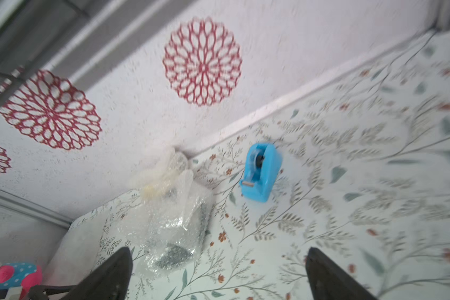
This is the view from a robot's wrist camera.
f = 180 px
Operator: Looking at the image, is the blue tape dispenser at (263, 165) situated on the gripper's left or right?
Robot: right
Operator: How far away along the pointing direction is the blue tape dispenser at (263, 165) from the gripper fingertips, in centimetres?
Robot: approximately 22.5 centimetres
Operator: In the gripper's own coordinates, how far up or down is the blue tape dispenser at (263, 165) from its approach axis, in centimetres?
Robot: down: 7.0 centimetres
